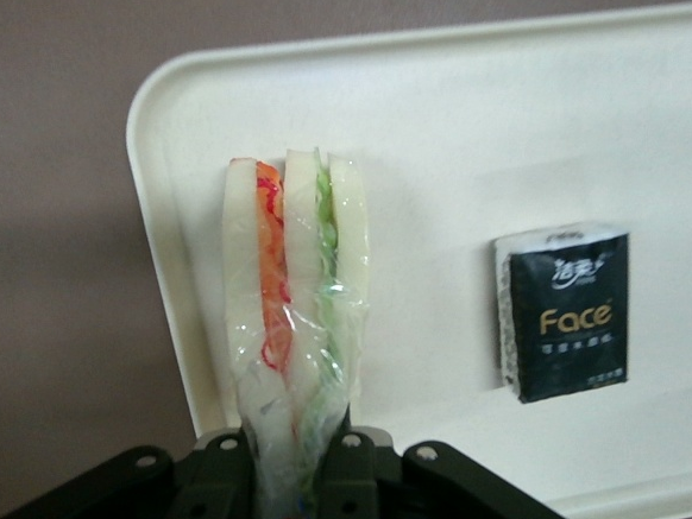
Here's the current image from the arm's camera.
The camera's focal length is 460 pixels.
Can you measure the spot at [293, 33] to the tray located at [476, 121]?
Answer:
~8.6 cm.
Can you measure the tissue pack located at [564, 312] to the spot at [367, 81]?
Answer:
~13.3 cm.
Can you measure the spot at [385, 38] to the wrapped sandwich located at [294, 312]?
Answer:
~12.4 cm.
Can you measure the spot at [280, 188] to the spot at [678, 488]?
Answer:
~28.5 cm.
